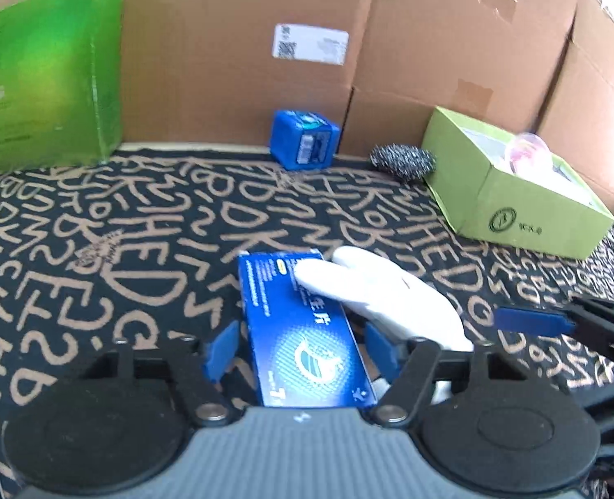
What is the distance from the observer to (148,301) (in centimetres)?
17.6

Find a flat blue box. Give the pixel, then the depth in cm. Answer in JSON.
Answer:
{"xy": [300, 333], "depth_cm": 15.9}

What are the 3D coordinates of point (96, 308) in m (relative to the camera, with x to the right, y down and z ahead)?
(-0.135, 0.038, 0.160)

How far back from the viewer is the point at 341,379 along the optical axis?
0.144 meters

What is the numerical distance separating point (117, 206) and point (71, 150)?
0.398 ft

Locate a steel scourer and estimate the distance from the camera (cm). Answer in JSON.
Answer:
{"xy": [403, 162], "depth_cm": 34.4}

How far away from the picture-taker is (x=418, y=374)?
80mm

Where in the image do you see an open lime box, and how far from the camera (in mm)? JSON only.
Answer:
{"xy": [518, 205], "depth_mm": 259}

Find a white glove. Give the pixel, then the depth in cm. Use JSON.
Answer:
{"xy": [382, 296], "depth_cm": 16.5}

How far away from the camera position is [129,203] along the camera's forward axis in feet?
0.782

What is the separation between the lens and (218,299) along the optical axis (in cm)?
18.9

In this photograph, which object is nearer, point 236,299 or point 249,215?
point 236,299

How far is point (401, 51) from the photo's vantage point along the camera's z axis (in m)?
0.299

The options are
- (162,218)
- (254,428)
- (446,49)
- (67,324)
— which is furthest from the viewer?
(446,49)

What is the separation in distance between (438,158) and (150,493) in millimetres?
395

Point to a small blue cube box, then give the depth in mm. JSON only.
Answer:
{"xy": [304, 142], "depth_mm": 307}

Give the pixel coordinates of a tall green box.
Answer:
(42, 78)

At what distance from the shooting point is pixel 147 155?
1.004 feet

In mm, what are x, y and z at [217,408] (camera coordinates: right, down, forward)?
(-21, 37, 62)

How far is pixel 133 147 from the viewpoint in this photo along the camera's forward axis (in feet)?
1.044

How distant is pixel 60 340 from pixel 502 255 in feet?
1.317

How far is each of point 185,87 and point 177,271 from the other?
0.765ft

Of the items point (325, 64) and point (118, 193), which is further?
point (325, 64)
